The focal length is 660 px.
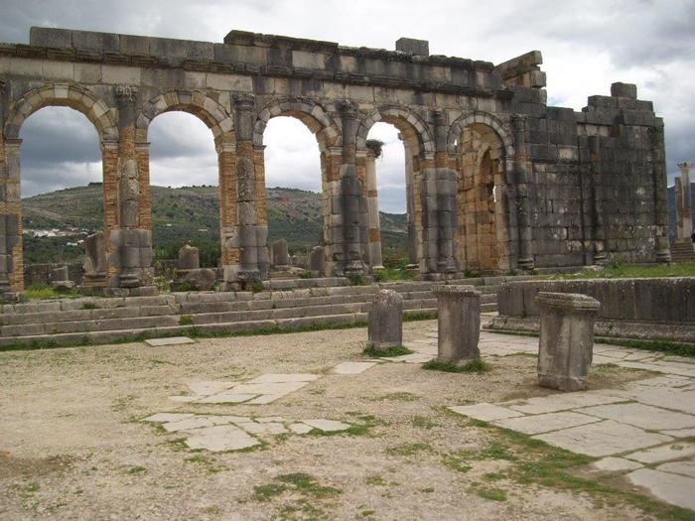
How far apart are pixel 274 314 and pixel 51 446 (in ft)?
29.5

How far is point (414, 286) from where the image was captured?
16344mm

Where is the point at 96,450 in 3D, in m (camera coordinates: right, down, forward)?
(-1.83, 1.38, 4.81)

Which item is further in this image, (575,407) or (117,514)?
(575,407)

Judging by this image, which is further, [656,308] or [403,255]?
[403,255]

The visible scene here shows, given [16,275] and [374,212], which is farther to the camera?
[374,212]

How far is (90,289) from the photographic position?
15.8 meters

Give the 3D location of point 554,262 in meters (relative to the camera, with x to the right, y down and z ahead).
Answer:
(5.97, 0.06, 19.05)

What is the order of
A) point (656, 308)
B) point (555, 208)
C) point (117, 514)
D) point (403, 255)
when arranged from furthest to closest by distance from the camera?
1. point (403, 255)
2. point (555, 208)
3. point (656, 308)
4. point (117, 514)

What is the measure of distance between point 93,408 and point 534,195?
15.2 meters

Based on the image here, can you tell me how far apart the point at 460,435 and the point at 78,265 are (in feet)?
81.4

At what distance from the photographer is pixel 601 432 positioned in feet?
16.5

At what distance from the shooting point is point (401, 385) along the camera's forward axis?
7.07 m

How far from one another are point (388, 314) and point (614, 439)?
15.7 feet

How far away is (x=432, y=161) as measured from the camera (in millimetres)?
17578

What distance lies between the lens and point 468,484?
13.1 ft

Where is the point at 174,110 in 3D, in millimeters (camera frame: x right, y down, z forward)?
(-4009, -3469, 15281)

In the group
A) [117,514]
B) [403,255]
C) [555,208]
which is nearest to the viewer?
[117,514]

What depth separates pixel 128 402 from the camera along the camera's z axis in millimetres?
6547

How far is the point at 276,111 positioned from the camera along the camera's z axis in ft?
52.0

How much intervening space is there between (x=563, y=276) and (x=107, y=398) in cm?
1111

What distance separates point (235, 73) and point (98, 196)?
6174 cm

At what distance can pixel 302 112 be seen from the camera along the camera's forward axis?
1622cm
